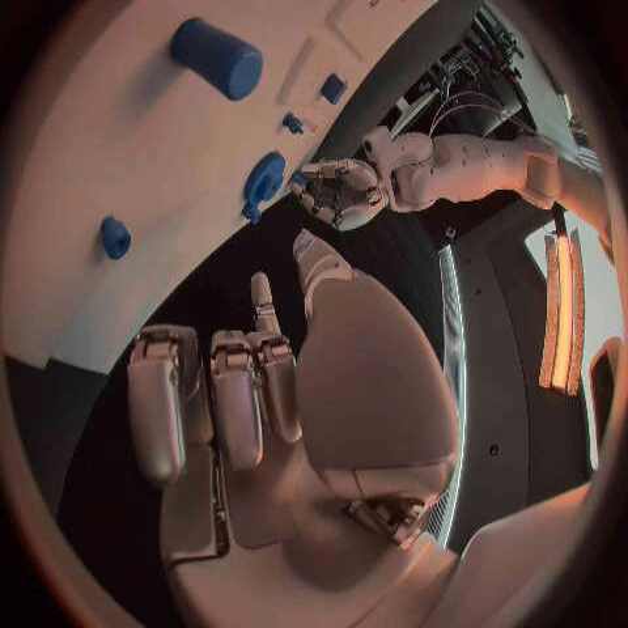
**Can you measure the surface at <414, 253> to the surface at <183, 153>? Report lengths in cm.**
196.5

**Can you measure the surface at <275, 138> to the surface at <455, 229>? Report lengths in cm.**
283.9

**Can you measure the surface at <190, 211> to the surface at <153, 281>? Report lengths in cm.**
6.7

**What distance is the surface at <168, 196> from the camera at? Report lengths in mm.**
85

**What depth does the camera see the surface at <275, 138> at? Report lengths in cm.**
14.9

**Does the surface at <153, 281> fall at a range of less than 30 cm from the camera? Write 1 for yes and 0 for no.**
1

